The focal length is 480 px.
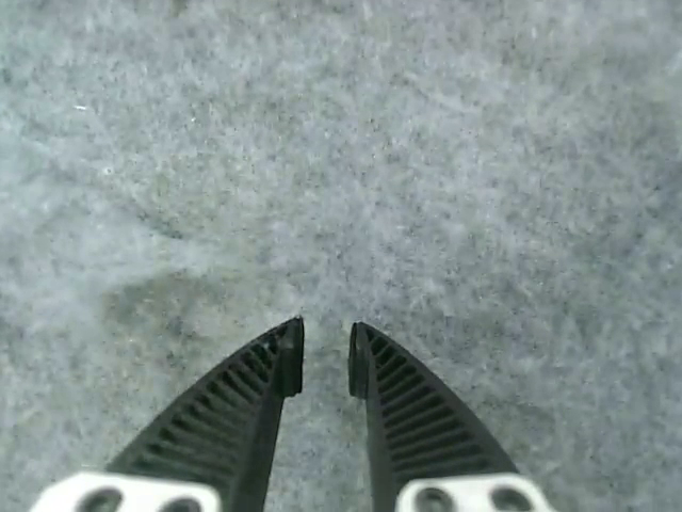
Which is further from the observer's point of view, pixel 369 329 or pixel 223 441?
pixel 369 329

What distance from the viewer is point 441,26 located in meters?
0.152

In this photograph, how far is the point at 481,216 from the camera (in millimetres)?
147

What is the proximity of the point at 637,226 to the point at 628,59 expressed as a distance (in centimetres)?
5.2

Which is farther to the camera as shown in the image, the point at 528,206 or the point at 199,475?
the point at 528,206

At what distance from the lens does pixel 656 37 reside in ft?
0.487

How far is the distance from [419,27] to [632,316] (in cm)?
10.9

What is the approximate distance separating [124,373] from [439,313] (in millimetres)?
98

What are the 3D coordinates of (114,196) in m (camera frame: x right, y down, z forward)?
(-0.075, -0.019, 0.154)

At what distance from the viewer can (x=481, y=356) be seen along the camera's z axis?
0.142m

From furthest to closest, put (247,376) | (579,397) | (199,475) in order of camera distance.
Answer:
(579,397), (247,376), (199,475)

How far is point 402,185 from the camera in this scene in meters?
0.149

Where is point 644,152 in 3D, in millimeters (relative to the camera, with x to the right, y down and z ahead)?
(89, -32, 146)

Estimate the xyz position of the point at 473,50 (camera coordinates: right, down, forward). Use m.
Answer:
(0.039, -0.065, 0.151)

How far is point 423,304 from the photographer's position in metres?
0.145

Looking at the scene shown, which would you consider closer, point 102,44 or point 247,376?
point 247,376

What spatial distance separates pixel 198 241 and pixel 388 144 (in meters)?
0.067

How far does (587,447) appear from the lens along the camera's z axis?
0.138m

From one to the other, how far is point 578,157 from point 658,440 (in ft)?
0.279

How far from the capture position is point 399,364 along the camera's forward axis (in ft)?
0.387

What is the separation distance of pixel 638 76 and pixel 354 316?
11.4 centimetres

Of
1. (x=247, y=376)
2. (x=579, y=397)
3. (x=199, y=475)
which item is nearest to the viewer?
(x=199, y=475)

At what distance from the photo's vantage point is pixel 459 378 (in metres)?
0.142
